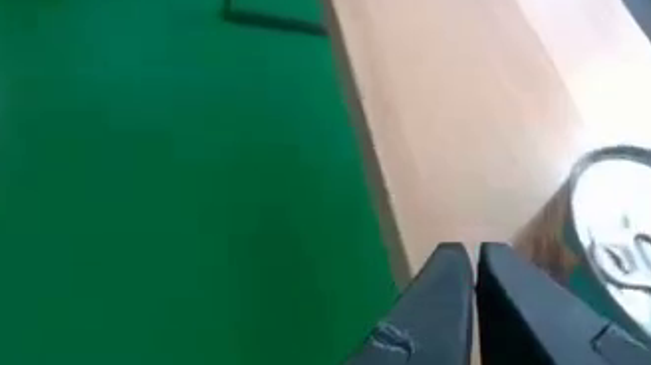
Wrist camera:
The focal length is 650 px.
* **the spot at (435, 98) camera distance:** 25cm
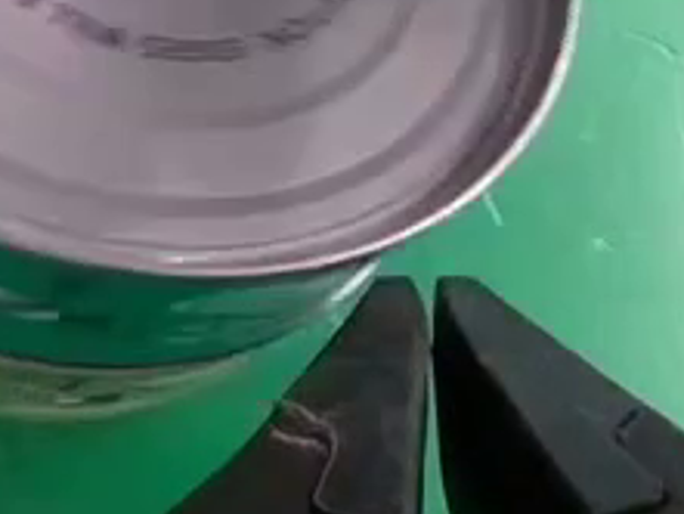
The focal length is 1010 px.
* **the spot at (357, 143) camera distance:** 9cm
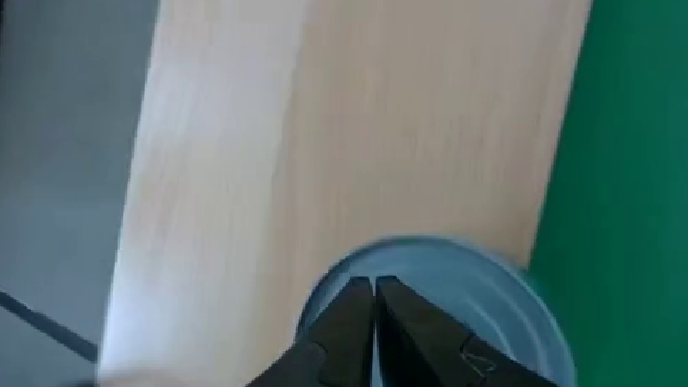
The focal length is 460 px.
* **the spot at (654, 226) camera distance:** 26cm
